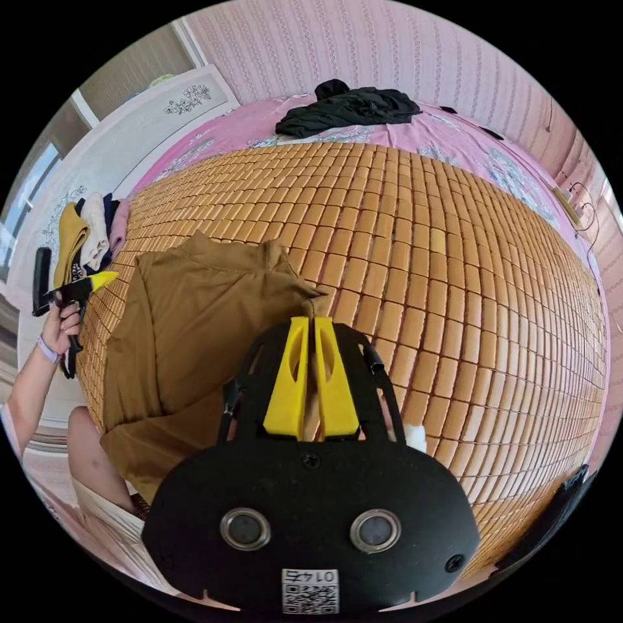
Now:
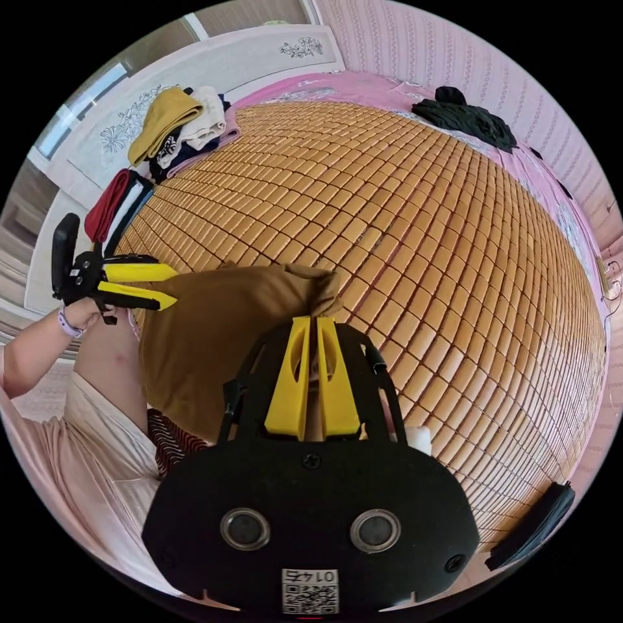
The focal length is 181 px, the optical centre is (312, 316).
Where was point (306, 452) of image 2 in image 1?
on the gripper
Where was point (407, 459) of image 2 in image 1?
on the gripper
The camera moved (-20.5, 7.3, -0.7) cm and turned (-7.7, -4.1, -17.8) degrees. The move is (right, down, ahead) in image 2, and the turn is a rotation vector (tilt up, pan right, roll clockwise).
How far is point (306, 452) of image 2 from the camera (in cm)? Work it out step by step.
In image 1: it moves with the camera, so can't triangulate
Estimated depth ≈ 4.5 cm
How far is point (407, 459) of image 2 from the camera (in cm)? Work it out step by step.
In image 1: it moves with the camera, so can't triangulate
Estimated depth ≈ 4.1 cm
